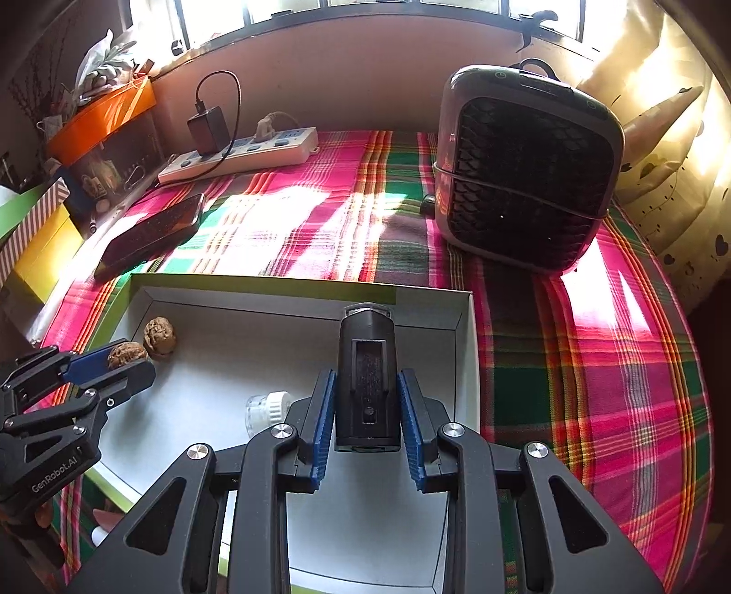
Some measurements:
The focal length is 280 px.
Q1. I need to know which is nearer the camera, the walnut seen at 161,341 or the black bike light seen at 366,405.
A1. the black bike light

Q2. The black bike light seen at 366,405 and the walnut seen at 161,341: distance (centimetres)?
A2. 13.6 centimetres

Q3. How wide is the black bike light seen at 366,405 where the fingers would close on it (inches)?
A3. 0.9 inches

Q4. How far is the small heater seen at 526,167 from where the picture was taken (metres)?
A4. 0.121 metres

